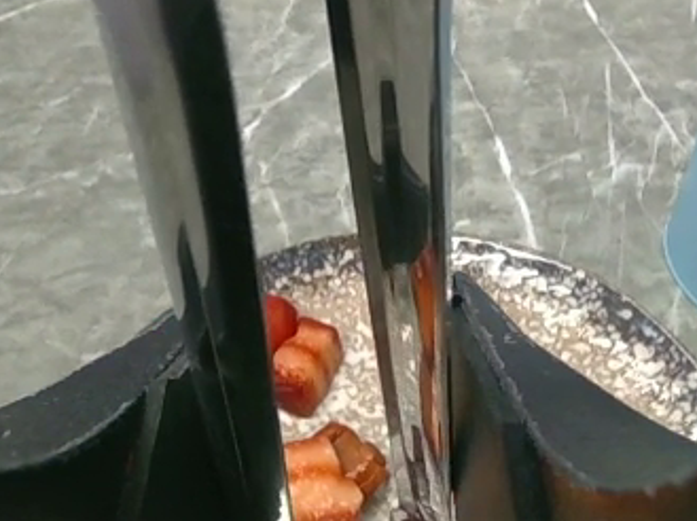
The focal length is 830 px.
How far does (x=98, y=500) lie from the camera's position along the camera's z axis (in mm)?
69

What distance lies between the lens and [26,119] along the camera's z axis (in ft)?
1.598

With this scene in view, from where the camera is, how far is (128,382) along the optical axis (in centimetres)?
9.4

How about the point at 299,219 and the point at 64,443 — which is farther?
the point at 299,219

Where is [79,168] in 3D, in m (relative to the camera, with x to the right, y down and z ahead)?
(-0.148, -0.051, 0.459)

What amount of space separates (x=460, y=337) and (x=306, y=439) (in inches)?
8.50

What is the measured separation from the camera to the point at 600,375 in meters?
0.351

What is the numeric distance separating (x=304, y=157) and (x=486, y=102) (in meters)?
0.113

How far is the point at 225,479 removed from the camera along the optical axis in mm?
110

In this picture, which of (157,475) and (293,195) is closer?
(157,475)

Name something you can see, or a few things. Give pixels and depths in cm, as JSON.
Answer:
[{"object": "plate", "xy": [619, 337], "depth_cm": 35.4}]

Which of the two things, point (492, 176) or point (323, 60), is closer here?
point (492, 176)

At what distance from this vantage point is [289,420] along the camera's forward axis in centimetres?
34.8

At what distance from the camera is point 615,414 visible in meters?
0.085

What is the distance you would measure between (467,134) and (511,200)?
5.5 cm

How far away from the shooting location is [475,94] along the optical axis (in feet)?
1.584

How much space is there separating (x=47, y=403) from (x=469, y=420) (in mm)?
48

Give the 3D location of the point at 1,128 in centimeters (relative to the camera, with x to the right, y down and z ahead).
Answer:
(-20.2, -7.7, 48.4)
